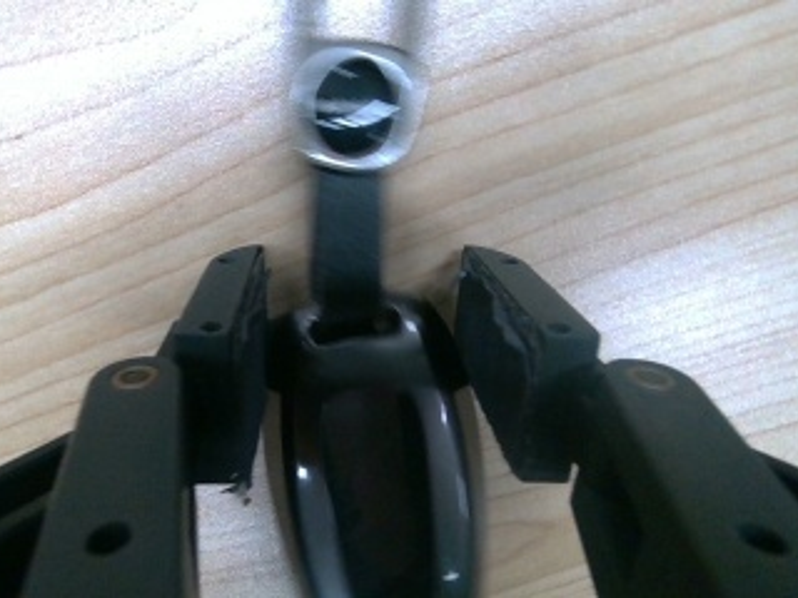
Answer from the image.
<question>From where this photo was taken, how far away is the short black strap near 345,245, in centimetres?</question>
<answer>9.3 cm</answer>
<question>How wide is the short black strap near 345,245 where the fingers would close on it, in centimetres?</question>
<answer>1.2 cm</answer>
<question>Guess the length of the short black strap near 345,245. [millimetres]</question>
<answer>25 mm</answer>
